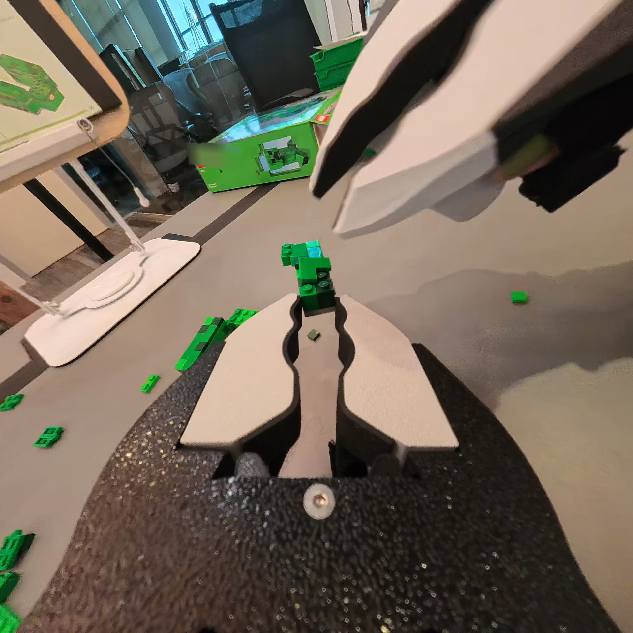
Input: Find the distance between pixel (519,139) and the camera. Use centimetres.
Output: Pixel (519,139) sits about 7.1 centimetres away.
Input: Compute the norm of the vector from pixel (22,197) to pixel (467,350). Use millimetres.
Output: ~3939 millimetres
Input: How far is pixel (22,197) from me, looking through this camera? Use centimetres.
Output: It's 255.1 centimetres away.
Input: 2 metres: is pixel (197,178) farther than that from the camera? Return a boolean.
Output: true
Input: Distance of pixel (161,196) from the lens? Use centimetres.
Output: Close to 325.0 centimetres.
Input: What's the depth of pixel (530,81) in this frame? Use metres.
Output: Roughly 0.063 metres.
